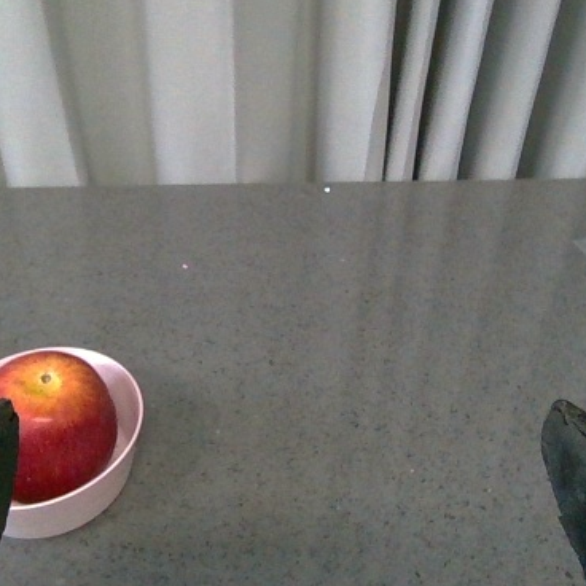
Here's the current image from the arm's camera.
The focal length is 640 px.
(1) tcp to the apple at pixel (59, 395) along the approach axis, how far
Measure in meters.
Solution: 0.183 m
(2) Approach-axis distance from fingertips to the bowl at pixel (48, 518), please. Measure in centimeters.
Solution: 14.3 cm
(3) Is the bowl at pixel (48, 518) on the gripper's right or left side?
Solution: Left
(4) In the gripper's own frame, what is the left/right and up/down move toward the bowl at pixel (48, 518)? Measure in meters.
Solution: Left 0.101 m, down 0.202 m
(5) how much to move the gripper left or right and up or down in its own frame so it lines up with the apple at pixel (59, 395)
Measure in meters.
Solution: Left 0.098 m, down 0.154 m
